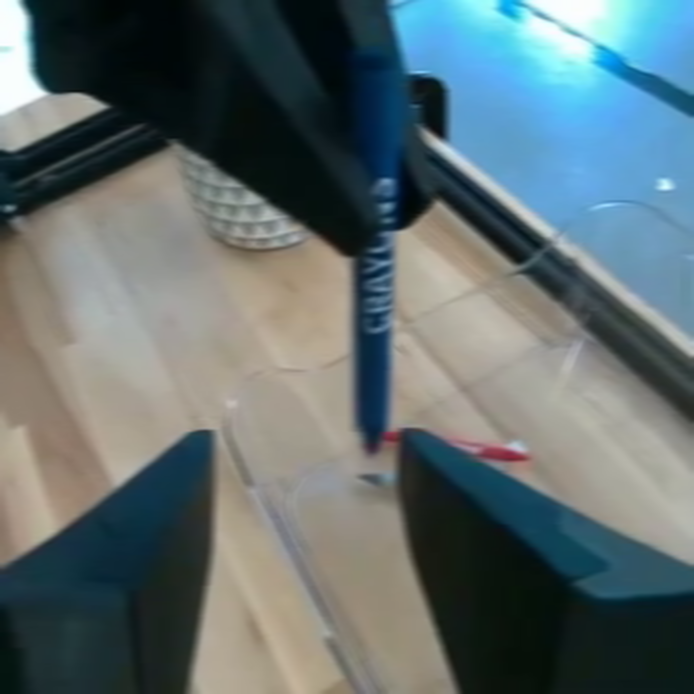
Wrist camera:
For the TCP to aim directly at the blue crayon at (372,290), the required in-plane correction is 0.015 m to the right and 0.020 m up.
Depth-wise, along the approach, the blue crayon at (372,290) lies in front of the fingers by 0.037 m.
